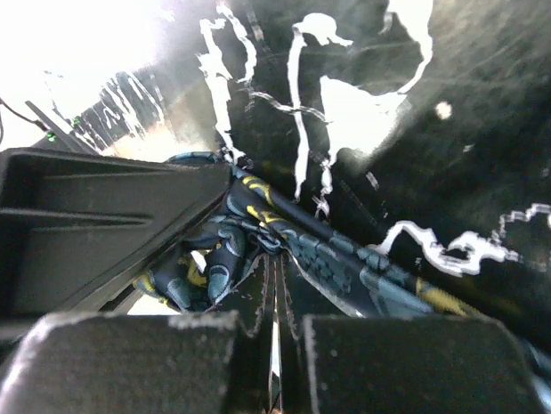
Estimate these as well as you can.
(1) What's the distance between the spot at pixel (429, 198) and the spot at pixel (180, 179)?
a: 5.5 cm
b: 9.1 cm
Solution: b
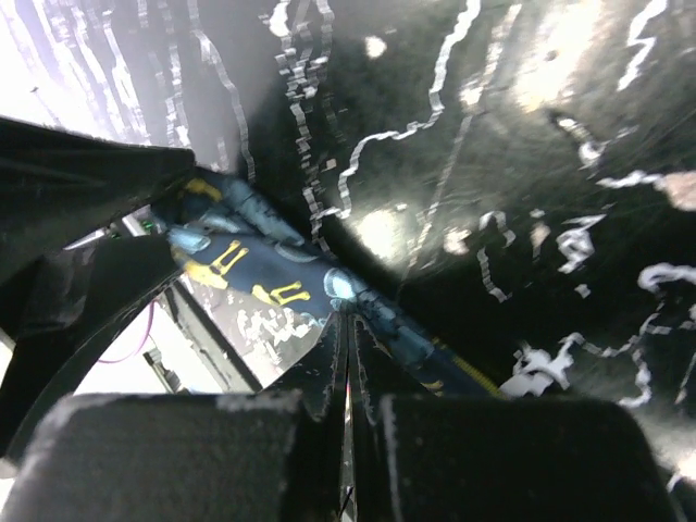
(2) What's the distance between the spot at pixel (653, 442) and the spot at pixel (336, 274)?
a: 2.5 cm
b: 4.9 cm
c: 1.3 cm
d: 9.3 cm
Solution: d
